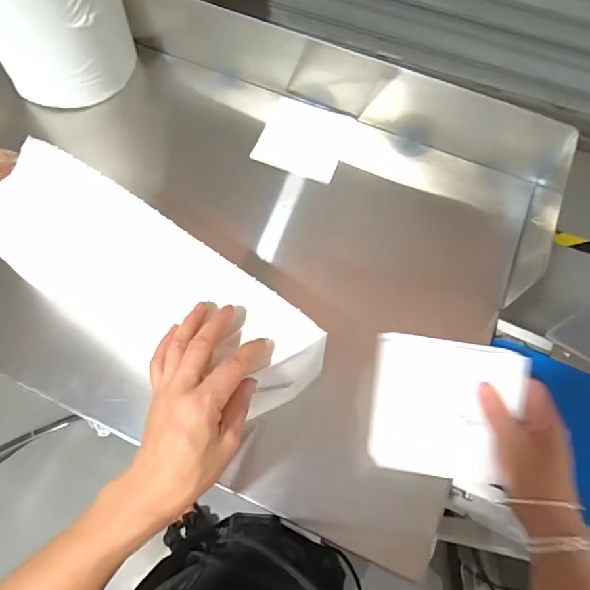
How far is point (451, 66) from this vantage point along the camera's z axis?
2.228m

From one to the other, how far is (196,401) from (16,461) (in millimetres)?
1282

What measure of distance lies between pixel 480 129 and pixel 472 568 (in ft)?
3.357

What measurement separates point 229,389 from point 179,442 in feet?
0.158

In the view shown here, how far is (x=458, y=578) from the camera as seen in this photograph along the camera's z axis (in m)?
1.147

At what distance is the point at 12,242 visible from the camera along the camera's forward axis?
46.8 cm

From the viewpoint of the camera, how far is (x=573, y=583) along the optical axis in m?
0.333

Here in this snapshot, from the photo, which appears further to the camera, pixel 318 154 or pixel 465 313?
pixel 318 154

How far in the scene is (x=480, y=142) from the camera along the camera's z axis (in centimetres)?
60.6

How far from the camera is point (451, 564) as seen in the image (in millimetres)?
1163

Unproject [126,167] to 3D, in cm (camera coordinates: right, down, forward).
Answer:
(-28.4, -21.5, 76.4)

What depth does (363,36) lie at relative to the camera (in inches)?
78.79

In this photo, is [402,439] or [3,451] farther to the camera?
[3,451]

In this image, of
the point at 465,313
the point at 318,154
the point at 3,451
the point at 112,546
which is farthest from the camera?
the point at 3,451

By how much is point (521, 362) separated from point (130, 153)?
2.178 feet

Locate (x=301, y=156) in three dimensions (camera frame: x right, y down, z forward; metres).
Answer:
(0.008, -0.187, 0.613)

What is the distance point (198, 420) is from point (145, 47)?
619 millimetres

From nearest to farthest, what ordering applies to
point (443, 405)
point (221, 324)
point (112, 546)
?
point (112, 546) < point (221, 324) < point (443, 405)

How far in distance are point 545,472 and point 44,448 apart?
4.439 feet

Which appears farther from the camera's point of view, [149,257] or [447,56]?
[447,56]

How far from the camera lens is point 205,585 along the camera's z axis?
381 millimetres

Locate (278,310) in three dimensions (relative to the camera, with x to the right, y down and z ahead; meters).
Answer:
(-0.014, 0.014, 0.398)

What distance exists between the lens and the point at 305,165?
0.607m
